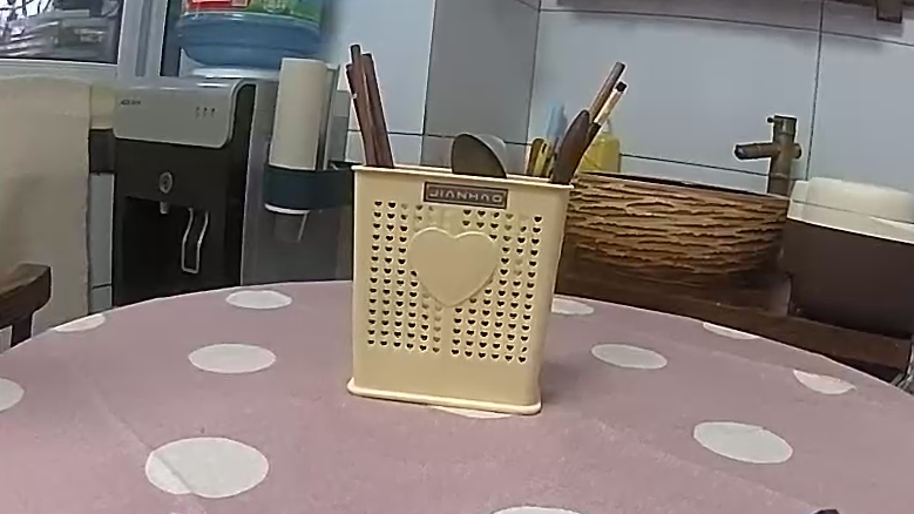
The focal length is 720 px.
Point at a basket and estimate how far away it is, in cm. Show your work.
Position in the image: (454, 257)
Opposite edges: (353, 278), (550, 298)
Apparent size = sqrt((550 - 353)^2 + (298 - 278)^2) = 198 px
Real size ≈ 13.1 cm
Distance = focal length * real size / apparent size = 720 * 13.1 / 198 = 47.6 cm
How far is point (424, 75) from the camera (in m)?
1.165
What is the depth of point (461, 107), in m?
1.278
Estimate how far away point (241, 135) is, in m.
1.014
